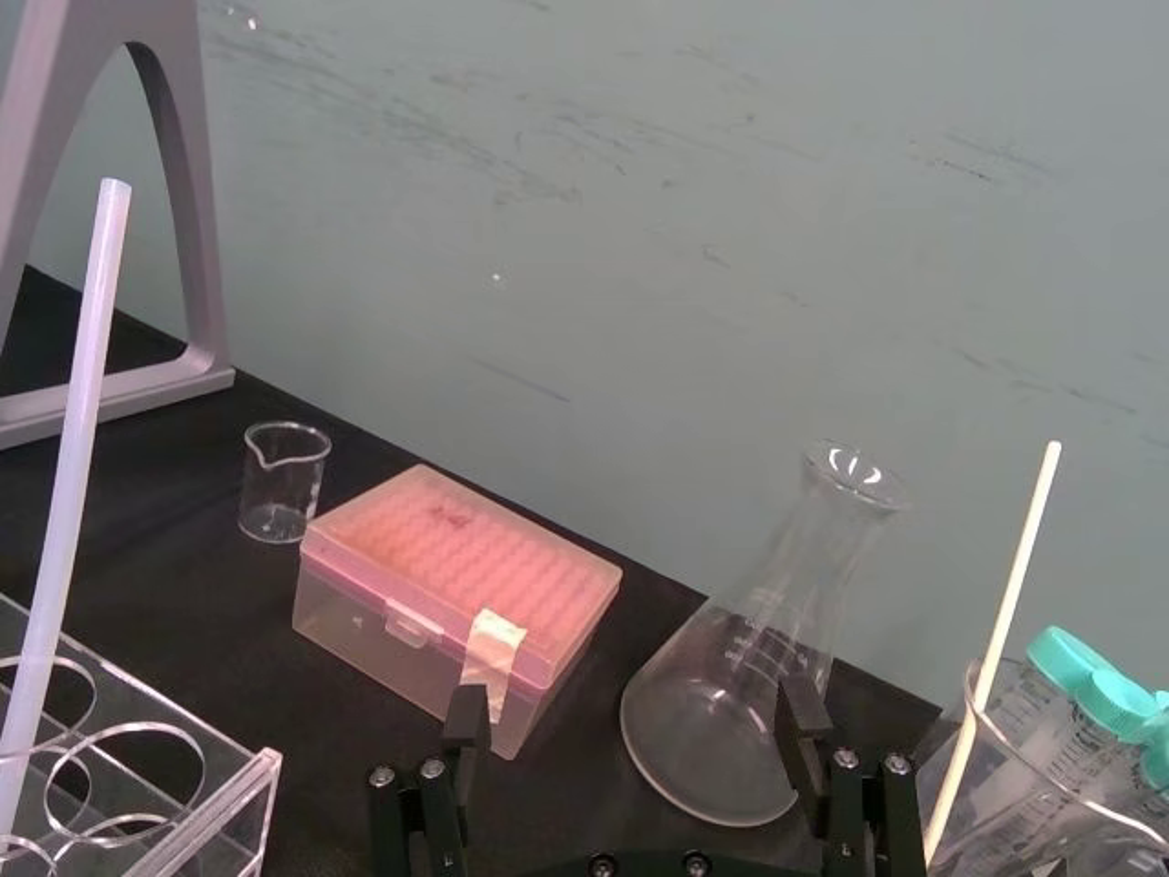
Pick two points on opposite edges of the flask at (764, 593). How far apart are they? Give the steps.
Actual size ~ 15.6 cm
Edges: (687, 811), (818, 445)
Size in pixels = sqrt((818 - 687)**2 + (811 - 445)**2) = 389 px
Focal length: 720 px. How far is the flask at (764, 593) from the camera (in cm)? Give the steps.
Depth = focal length * actual size / size in pixels = 720 * 15.6 / 389 = 28.9 cm
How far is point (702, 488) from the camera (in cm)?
70.0
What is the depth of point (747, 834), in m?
0.292
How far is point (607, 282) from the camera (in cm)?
66.6
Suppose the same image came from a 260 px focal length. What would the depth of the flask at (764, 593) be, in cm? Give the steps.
Depth = focal length * actual size / size in pixels = 260 * 15.6 / 389 = 10.4 cm
